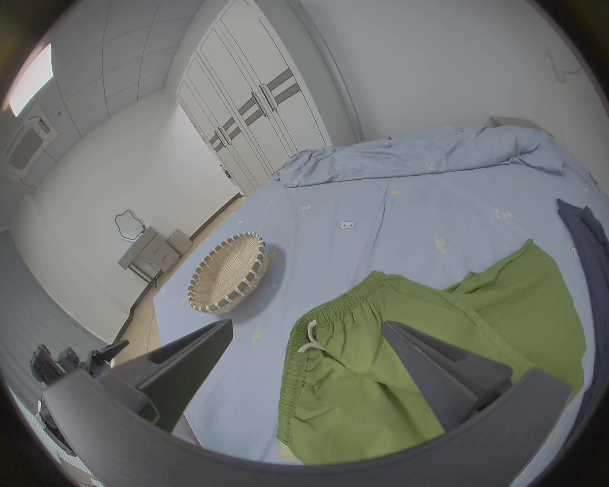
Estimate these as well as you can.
Q: Please report the distance between the lens and the spot at [301, 271]. Report lengths in cm. Leave out the unit.
A: 40.4
Q: From the camera, how far is the spot at [163, 222] in cm? Leave out the unit.
A: 273.5
Q: What is the depth value of the spot at [202, 192] in cm? Leave out the unit.
A: 317.2
